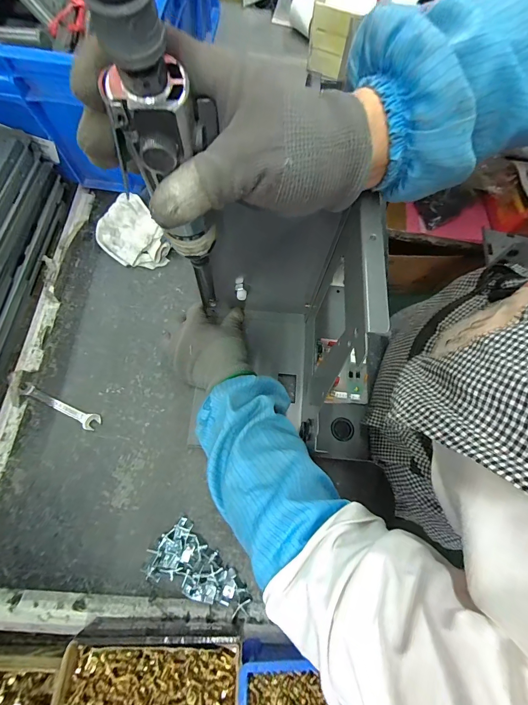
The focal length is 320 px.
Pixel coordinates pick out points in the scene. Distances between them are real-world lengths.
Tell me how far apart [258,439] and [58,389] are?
30.5 cm

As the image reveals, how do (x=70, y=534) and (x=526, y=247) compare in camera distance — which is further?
(x=526, y=247)

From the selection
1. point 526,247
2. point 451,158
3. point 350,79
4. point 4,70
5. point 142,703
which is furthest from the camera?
point 526,247

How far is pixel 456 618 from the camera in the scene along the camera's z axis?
0.501 feet

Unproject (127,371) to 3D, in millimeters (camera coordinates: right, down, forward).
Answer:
(-193, 26, 454)

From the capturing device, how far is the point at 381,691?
0.524 feet

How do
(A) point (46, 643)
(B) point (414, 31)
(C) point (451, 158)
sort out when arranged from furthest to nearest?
(A) point (46, 643) > (C) point (451, 158) > (B) point (414, 31)

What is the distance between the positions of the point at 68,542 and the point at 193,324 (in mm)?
297

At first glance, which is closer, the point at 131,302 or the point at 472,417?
the point at 472,417

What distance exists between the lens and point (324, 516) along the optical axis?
10.35 inches

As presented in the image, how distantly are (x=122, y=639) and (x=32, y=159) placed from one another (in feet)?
2.06

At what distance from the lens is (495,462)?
157 mm

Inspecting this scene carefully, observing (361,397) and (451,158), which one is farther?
(361,397)

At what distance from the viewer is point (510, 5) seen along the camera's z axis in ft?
0.56

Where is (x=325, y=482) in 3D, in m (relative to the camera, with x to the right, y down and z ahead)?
(0.059, 0.123, 0.306)

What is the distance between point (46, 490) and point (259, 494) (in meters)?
0.29

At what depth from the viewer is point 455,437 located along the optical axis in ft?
0.59

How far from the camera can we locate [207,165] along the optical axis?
17.0cm

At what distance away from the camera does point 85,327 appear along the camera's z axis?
1.563 ft

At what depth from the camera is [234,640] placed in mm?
306

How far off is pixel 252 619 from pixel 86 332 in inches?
16.84

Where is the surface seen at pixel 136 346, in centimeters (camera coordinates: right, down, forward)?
(-18.7, -0.8, 47.0)

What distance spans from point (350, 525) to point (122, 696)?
0.29 meters
